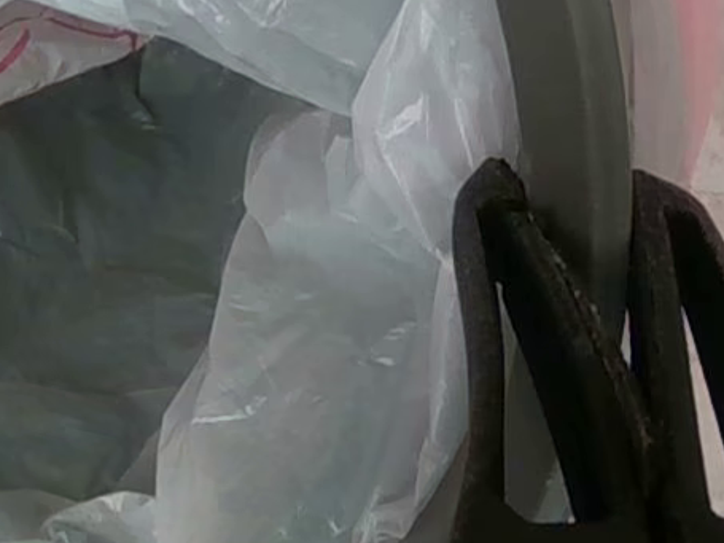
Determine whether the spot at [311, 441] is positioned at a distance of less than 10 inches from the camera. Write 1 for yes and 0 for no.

1

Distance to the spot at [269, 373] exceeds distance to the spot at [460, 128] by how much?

approximately 1.7 inches

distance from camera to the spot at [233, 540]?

approximately 6.5 inches

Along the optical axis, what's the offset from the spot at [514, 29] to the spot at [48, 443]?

approximately 4.0 inches

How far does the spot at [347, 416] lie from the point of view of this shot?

approximately 6.3 inches

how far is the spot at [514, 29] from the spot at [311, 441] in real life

approximately 3.1 inches

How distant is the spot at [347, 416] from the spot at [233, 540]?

approximately 1.1 inches

